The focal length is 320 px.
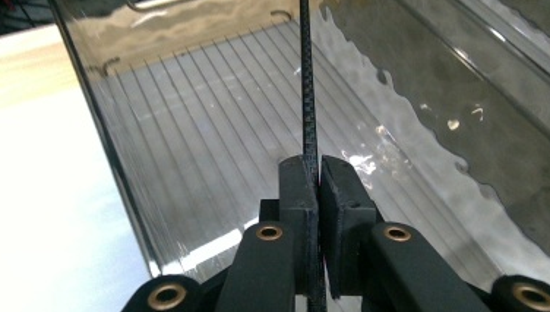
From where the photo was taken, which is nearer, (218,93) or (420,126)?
(420,126)

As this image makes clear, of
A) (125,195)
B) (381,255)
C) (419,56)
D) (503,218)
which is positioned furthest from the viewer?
(503,218)

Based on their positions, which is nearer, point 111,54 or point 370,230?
point 370,230

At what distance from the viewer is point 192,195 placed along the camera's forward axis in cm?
18.5

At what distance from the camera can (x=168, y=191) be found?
0.186 meters

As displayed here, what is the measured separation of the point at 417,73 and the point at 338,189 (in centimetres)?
12.1

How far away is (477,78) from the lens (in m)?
0.143

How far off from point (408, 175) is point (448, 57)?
0.245 ft

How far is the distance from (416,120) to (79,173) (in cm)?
20.0

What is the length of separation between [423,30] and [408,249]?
137 millimetres

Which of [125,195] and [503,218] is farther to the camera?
[503,218]

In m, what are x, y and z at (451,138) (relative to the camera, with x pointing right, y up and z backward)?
(0.096, 0.009, -0.169)

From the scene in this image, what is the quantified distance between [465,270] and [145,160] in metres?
0.197

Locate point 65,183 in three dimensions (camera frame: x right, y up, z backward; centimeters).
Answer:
(-11.9, -1.6, -18.2)

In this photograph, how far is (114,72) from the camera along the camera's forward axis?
22.8 cm

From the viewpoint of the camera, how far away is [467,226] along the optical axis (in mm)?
184

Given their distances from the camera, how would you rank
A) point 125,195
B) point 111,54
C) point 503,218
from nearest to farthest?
point 125,195, point 503,218, point 111,54

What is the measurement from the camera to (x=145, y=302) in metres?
0.054

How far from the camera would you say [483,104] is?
0.473 ft

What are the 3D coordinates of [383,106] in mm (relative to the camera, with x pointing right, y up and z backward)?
(72, 33, -206)

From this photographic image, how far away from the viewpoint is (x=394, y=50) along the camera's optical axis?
182 millimetres

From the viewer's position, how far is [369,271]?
7.1cm

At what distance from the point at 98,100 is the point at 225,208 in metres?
0.085
